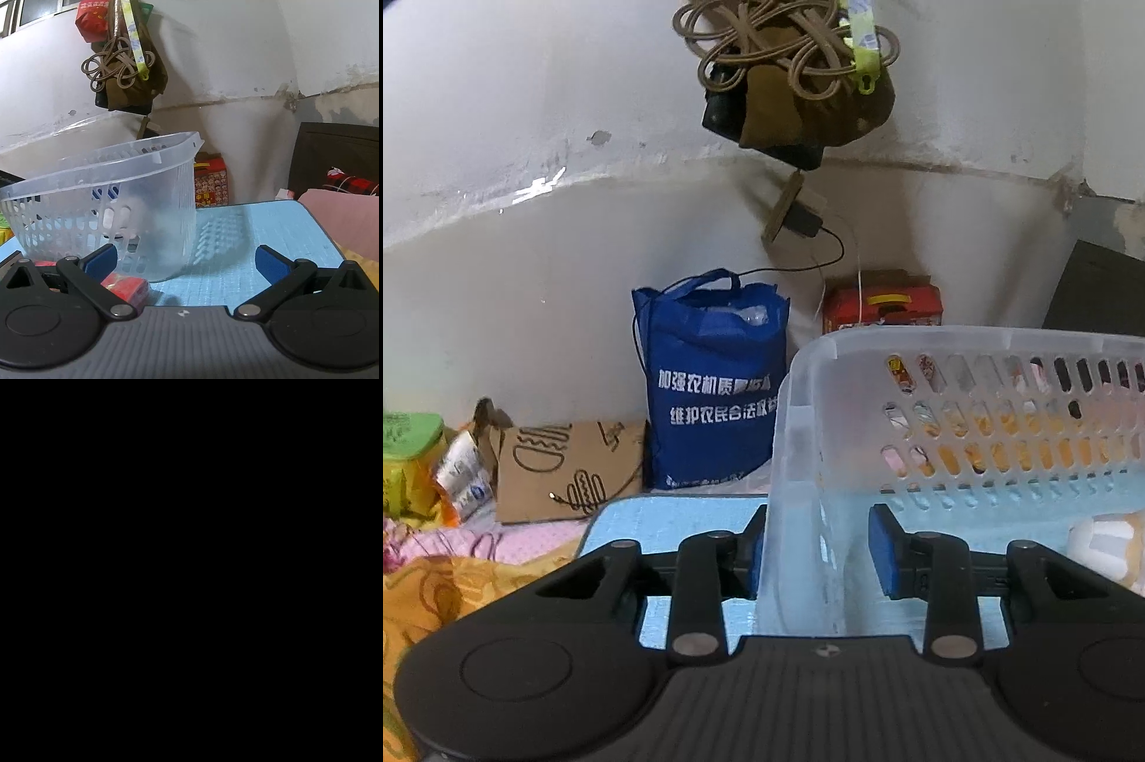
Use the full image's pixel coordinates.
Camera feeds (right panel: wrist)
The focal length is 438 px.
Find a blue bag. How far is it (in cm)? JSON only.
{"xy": [712, 382], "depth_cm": 69.2}
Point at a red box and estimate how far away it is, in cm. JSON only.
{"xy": [883, 301], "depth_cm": 88.6}
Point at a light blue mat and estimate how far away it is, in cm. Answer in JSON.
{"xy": [659, 516], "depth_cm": 28.7}
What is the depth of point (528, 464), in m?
0.693
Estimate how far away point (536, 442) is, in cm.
72.3
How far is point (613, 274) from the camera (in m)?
0.684
